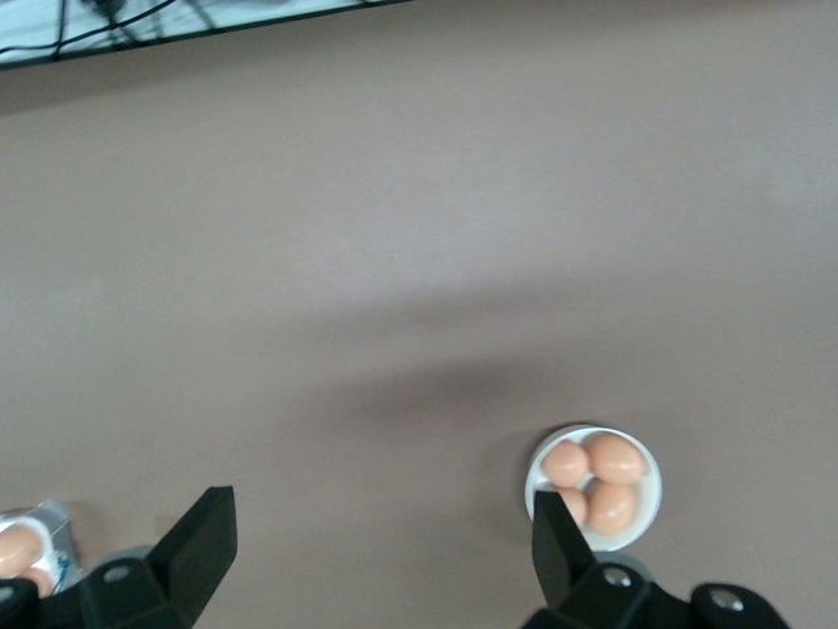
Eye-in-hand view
how far do the fingers have to go forward to get to the egg near 566,468
(Unit: meters) Reply in plain English.
Along the tool axis, the egg near 566,468 sits beyond the tool tip by 0.271 meters.

how far do the fingers have to go forward to get to the white bowl near 650,488
(Unit: meters) Reply in plain English.
Along the tool axis, the white bowl near 650,488 sits beyond the tool tip by 0.285 meters.

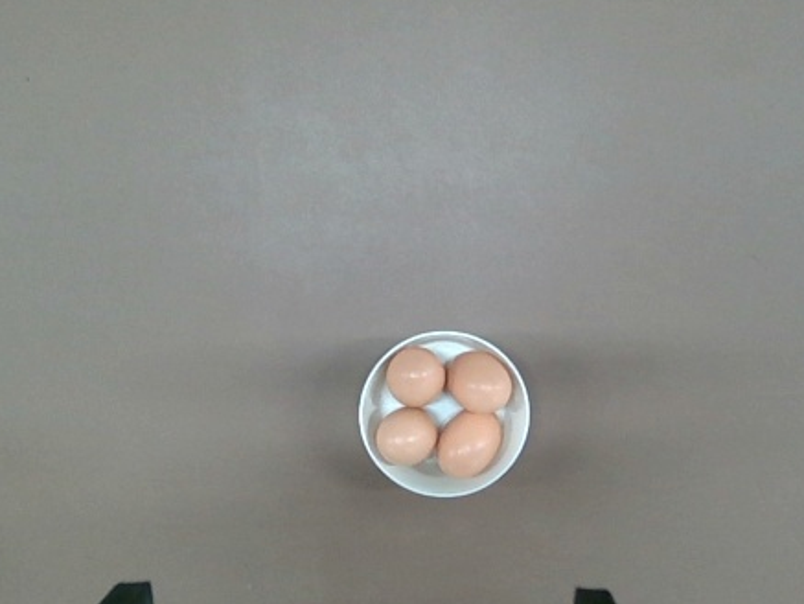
how far do the fingers have to go forward to get to the white bowl near 425,479
(Unit: meters) Reply in plain English.
Along the tool axis, the white bowl near 425,479 sits beyond the tool tip by 0.349 meters.

how far do the fingers have to go forward to get to the topmost egg near 414,376
(Unit: meters) Reply in plain English.
Along the tool axis, the topmost egg near 414,376 sits beyond the tool tip by 0.330 meters.

